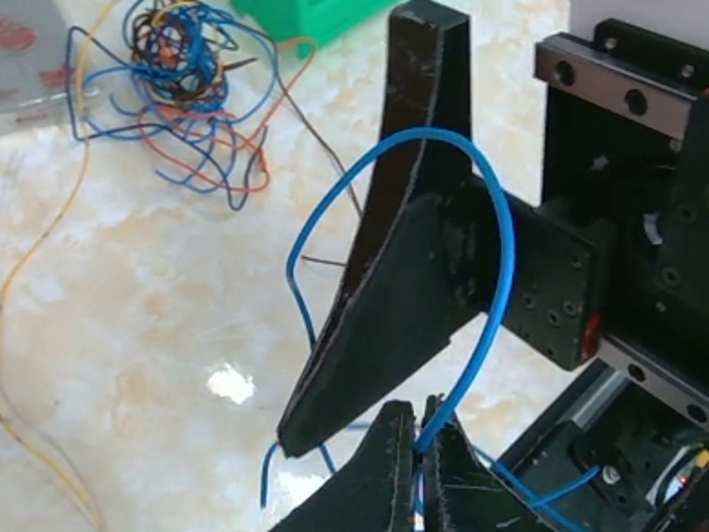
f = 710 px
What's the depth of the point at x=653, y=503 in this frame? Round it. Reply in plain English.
The camera sees the point at x=653, y=503 at a depth of 50 cm.
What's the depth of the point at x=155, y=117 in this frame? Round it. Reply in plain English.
The camera sees the point at x=155, y=117 at a depth of 46 cm.
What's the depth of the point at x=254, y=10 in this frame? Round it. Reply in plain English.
The camera sees the point at x=254, y=10 at a depth of 51 cm.
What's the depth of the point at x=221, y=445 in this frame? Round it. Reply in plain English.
The camera sees the point at x=221, y=445 at a depth of 40 cm.
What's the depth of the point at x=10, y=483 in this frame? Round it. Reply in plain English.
The camera sees the point at x=10, y=483 at a depth of 36 cm.
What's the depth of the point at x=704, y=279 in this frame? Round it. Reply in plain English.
The camera sees the point at x=704, y=279 at a depth of 15 cm.
